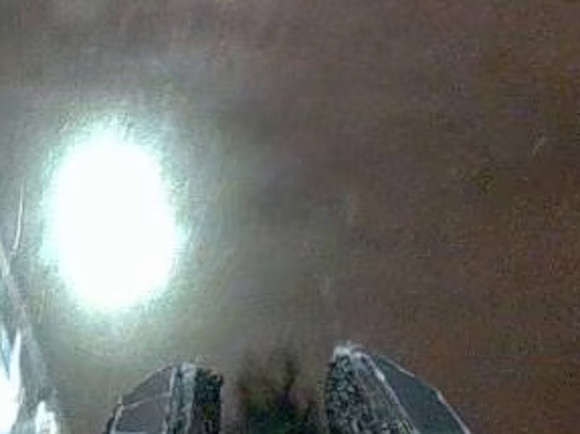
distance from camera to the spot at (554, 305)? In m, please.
0.150
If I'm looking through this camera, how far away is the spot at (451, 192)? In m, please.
0.163
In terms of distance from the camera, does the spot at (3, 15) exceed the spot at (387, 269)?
Yes
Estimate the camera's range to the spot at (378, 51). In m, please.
0.183
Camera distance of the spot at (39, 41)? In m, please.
0.181
